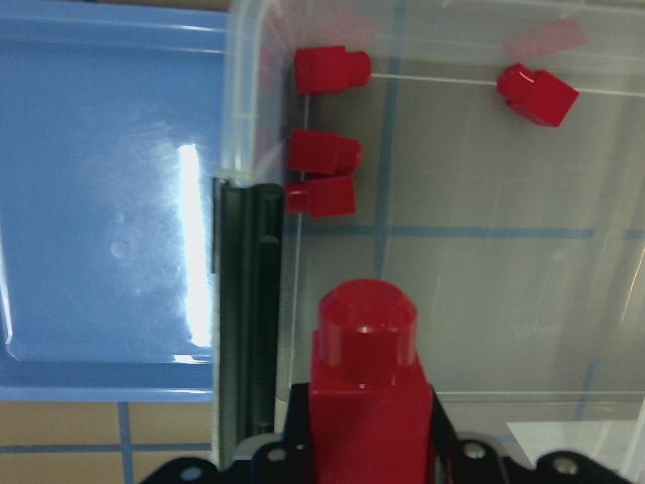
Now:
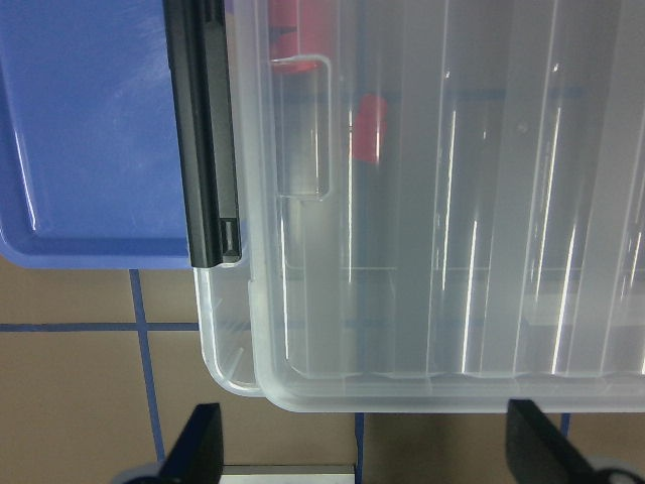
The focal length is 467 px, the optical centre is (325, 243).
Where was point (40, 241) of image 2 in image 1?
[17, 368]
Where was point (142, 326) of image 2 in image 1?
[127, 447]
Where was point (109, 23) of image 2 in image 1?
[113, 146]
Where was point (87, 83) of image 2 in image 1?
[83, 205]
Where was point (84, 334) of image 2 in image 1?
[60, 456]
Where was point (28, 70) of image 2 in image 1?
[14, 187]
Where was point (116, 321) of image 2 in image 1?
[98, 443]
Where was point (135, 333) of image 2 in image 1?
[118, 454]
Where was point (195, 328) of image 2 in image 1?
[185, 450]
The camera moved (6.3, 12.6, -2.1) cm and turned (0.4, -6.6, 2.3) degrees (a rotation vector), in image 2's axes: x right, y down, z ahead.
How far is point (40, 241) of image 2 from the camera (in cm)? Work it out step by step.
Match in image 1: (17, 368)
Lens distortion: small
Without the rotation = (17, 368) rotated by (-0.4, 6.6, -2.3) degrees = (93, 374)
Parallax in y = 374 - 241 = 133 px
Pixels from centre = 374 - 243 = 131 px
Depth = (focal length * move down - pixels from centre * move ahead) / parallax = (467 * 12.6 - 131 * (-2.1)) / 133 = (5884.2 - (-275.1)) / 133 = 6159.3 / 133 = 46.3 cm
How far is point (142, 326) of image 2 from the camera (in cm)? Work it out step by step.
Match in image 1: (127, 447)
Lens distortion: small
Without the rotation = (127, 447) rotated by (-0.4, 6.6, -2.3) degrees = (195, 449)
Parallax in y = 449 - 326 = 123 px
Pixels from centre = 449 - 243 = 206 px
Depth = (focal length * move down - pixels from centre * move ahead) / parallax = (467 * 12.6 - 206 * (-2.1)) / 123 = (5884.2 - (-432.6)) / 123 = 6316.8 / 123 = 51.4 cm
